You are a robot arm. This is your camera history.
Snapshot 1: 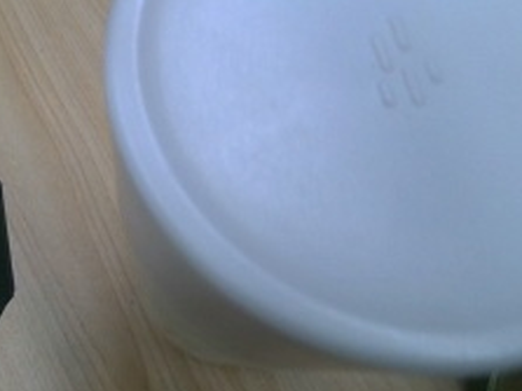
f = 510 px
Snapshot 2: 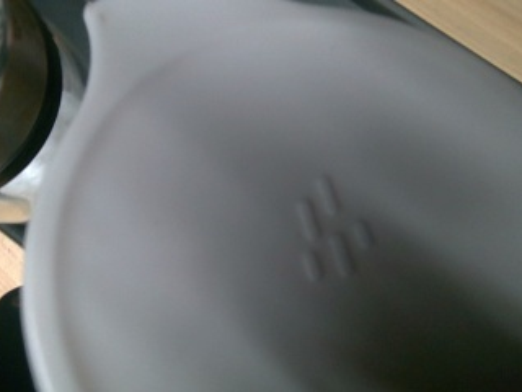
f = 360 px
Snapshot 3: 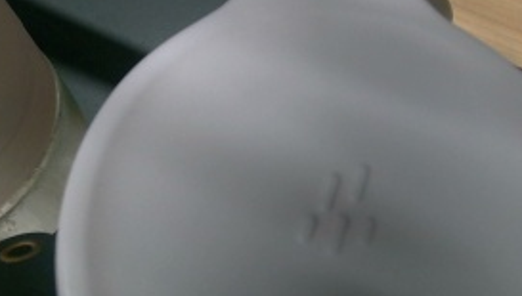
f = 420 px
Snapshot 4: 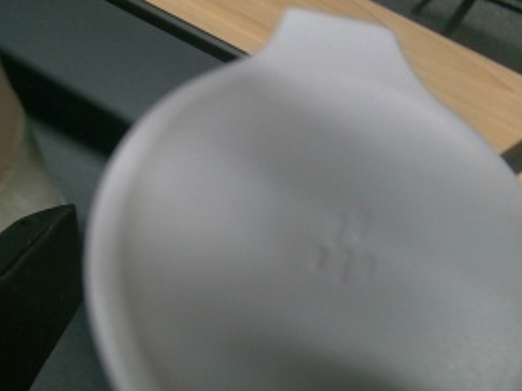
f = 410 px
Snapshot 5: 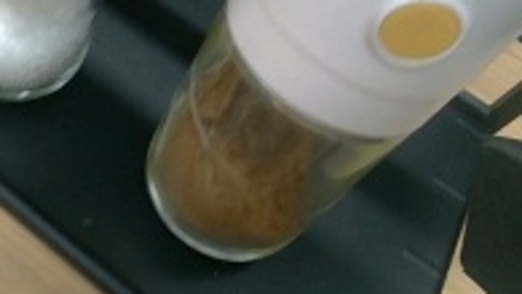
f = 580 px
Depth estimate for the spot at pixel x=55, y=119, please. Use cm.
Roughly 23.2 centimeters from the viewpoint.
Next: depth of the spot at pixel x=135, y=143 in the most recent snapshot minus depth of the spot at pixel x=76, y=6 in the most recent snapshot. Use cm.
4.0 centimeters behind.
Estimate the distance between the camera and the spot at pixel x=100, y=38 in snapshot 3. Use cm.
It's roughly 22.2 centimeters from the lens.
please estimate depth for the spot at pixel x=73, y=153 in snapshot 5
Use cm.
Close to 22.8 centimeters.
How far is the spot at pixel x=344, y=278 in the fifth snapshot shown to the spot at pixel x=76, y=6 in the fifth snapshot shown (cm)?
Close to 15.4 centimeters.
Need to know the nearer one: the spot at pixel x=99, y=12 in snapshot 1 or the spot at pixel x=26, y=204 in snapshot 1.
It's the spot at pixel x=26, y=204 in snapshot 1.
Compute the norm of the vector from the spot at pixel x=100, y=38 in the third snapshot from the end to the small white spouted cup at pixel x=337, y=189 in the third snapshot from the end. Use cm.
19.7 centimeters
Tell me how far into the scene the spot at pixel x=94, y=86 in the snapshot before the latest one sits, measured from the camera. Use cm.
Around 23.9 centimeters.
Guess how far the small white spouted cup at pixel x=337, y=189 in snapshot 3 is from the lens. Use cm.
Estimated at 6.5 centimeters.
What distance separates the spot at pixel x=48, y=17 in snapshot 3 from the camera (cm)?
The spot at pixel x=48, y=17 in snapshot 3 sits about 22.3 centimeters away.
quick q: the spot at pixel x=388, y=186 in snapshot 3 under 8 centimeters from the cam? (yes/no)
yes
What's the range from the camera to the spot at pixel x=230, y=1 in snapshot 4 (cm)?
I'd estimate 29.7 centimeters.
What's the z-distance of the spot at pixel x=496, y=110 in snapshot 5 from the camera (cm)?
About 36.0 centimeters.
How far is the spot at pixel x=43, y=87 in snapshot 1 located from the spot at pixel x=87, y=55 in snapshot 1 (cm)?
They're about 2.4 centimeters apart.
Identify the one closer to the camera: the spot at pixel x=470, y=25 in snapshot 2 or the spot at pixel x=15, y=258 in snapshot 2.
The nearer one is the spot at pixel x=15, y=258 in snapshot 2.
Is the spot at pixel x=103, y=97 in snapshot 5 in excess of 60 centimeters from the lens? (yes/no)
no
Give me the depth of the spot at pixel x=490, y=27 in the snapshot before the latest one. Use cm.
It's about 137.7 centimeters away.
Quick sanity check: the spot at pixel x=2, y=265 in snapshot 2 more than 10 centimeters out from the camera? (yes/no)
yes
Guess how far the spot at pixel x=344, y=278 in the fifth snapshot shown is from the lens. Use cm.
It's about 25.5 centimeters away.
